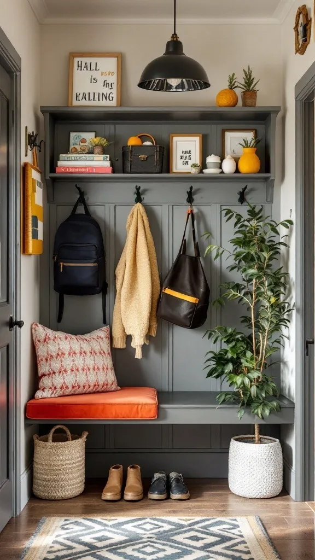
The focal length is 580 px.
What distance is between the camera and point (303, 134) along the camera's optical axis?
10.4ft

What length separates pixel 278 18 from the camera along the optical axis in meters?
3.57

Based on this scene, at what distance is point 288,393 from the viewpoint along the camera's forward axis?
3406 mm

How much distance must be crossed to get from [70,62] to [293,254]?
5.92 feet

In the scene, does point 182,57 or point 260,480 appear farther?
point 260,480

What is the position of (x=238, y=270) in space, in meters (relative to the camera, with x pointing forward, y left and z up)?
(3.52, -0.49, 0.05)

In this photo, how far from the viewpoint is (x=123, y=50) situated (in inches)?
143

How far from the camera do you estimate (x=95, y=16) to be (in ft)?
11.7

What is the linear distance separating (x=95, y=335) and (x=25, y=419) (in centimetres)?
64

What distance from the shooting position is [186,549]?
8.44ft

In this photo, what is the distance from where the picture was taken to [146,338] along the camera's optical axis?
361cm

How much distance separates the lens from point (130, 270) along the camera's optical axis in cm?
349

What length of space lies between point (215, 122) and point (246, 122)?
0.65 feet

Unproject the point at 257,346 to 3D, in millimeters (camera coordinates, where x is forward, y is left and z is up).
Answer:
(3439, -594, -395)

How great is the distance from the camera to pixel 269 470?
10.5 ft

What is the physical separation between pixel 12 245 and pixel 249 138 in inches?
64.1

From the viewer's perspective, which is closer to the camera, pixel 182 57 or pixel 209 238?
pixel 182 57

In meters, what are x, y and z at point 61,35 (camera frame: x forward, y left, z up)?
(3.63, 0.60, 1.54)

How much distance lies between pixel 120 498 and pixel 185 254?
1.47 m

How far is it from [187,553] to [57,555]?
567 mm

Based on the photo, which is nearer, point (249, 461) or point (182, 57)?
point (182, 57)
